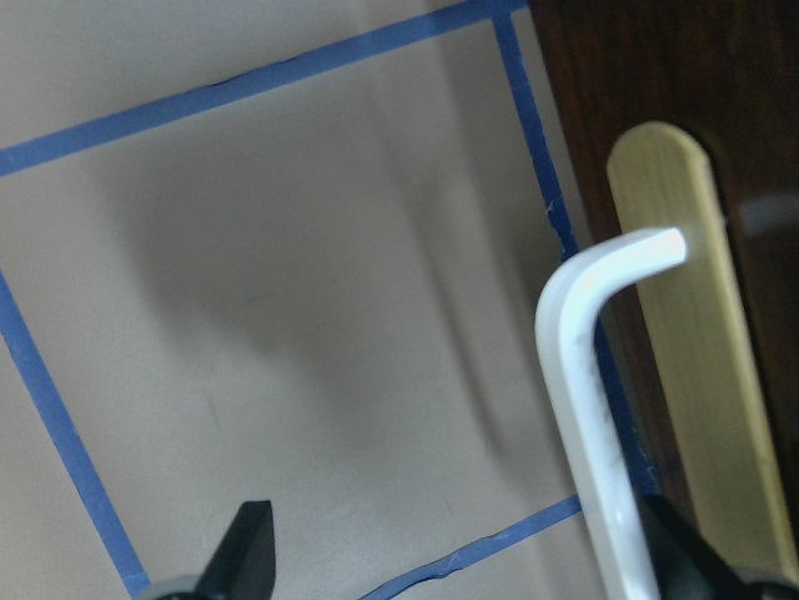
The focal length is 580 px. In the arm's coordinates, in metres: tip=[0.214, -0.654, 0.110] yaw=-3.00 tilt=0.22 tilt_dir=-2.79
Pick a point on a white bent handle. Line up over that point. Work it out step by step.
White bent handle: at (592, 275)
Where the gripper would land: (380, 409)
Error right in the picture ≈ 0.033 m
Error up in the picture ≈ 0.065 m
Picture right, in the arm's axes = (cos(yaw), sin(yaw)) = (cos(-3.00), sin(-3.00)) = (-0.990, -0.141)
Picture up, in the arm's axes = (-sin(yaw), cos(yaw)) = (0.141, -0.990)
Move = error right × picture right + error up × picture up = 0.033 × (-0.990, -0.141) + 0.065 × (0.141, -0.990) = (-0.024, -0.069) m
New position = tip + move = (0.214, -0.654) + (-0.024, -0.069) = (0.190, -0.723) m
Length of the move = √((-0.024)² + (-0.069)²) = 0.073 m
Already lined up (within 0.02 m)? 0.073 ≥ 0.02, so no
